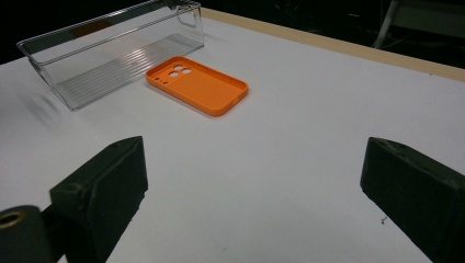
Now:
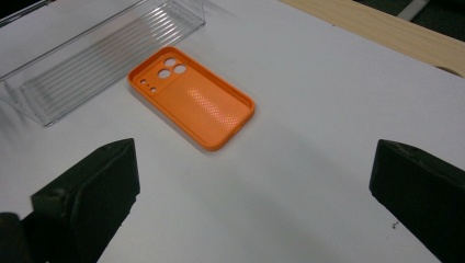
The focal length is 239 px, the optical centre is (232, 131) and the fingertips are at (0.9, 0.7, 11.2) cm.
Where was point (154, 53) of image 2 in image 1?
[166, 59]
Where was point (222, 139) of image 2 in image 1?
[224, 106]
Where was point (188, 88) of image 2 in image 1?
[193, 81]
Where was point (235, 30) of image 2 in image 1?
[227, 48]
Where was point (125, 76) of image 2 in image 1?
[140, 77]
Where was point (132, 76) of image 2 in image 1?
[149, 74]
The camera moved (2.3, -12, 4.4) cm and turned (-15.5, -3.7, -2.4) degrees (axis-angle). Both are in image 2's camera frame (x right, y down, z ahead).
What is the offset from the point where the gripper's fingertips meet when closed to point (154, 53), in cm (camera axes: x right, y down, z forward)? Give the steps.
Same point in image 1: (166, 59)
Lens distortion: small
Corrected for the turn = (166, 59) rotated by (15.5, 3.7, 2.4) degrees = (180, -21)
Shift in y = -21 − 53 = -74 px
Pixels from centre = -21 − 131 = -152 px
Depth = (focal length × move down − pixels from centre × move ahead) ÷ shift = (239 × (-12) − (-152) × 4.4) ÷ (-74) = (-2868 − (-668.8)) ÷ (-74) = -2199.2 ÷ (-74) = 29.7 cm
Right of the camera = (x − centre x) × depth ÷ focal length = (154 − 232) × 29.7 ÷ 239 = -9.7 cm
Down from the camera = (y − centre y) × depth ÷ focal length = (53 − 131) × 29.7 ÷ 239 = -9.7 cm
Offset = (right, down, depth) − fingertips = (-9.7, -9.7, 29.7) − (0.9, 0.7, 11.2) = (-10.6, -10.4, 18.5) cm
Between the fingers? no
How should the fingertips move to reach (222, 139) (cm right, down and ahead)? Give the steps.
Same point in image 1: (224, 106)
Lens distortion: small
Corrected for the turn = (224, 106) rotated by (15.5, 3.7, 2.4) degrees = (242, 37)
Shift in y = 37 − 139 = -102 px
Pixels from centre = 37 − 131 = -94 px
Depth = (focal length × move down − pixels from centre × move ahead) ÷ shift = (239 × (-12) − (-94) × 4.4) ÷ (-102) = (-2868 − (-413.6)) ÷ (-102) = -2454.4 ÷ (-102) = 24.1 cm
Right of the camera = (x − centre x) × depth ÷ focal length = (222 − 232) × 24.1 ÷ 239 = -1.0 cm
Down from the camera = (y − centre y) × depth ÷ focal length = (139 − 131) × 24.1 ÷ 239 = 0.8 cm
Offset = (right, down, depth) − fingertips = (-1.0, 0.8, 24.1) − (0.9, 0.7, 11.2) = (-1.9, 0.1, 12.9) cm
Between the fingers? no
